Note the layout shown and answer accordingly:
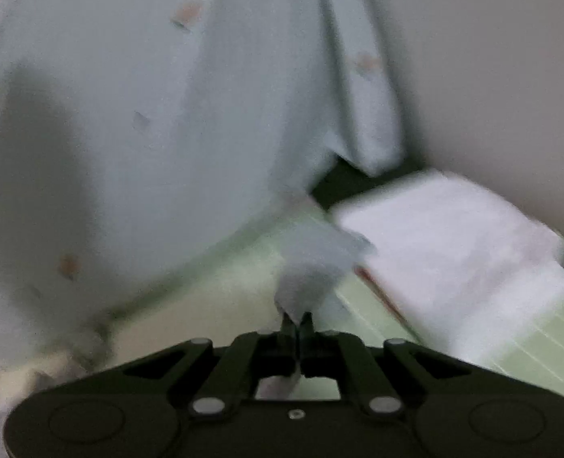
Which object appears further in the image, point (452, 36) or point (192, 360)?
point (452, 36)

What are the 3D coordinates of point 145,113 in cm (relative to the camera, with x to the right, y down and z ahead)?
(-22.2, -19.0, 43.2)

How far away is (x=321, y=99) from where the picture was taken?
0.590 meters

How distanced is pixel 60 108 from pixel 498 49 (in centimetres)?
66.9

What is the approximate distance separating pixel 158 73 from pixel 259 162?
0.269 m

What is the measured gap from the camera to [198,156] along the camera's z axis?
0.520 metres

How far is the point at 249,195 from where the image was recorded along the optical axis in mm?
627

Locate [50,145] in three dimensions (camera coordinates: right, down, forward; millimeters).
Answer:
(-375, -142, 370)

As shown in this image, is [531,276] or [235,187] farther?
[235,187]

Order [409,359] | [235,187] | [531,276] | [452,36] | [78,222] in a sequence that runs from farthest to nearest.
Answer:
[235,187] > [78,222] > [452,36] > [531,276] > [409,359]

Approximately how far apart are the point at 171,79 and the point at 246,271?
0.354 meters

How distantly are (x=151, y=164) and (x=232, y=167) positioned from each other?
15.6cm

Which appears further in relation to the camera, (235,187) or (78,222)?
(235,187)

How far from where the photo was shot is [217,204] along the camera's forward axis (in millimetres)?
599

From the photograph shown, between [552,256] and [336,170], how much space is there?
44.5 centimetres

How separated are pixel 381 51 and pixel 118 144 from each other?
21.98 inches

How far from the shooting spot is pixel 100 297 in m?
0.565

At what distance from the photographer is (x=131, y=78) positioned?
391mm

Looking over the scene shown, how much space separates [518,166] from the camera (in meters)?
0.370

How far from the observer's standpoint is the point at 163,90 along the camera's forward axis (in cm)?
42.7

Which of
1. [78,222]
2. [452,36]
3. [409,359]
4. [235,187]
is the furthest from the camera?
[235,187]

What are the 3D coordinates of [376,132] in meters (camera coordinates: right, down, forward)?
(0.191, -0.201, 0.578)

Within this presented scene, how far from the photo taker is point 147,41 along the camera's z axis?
37.0 cm
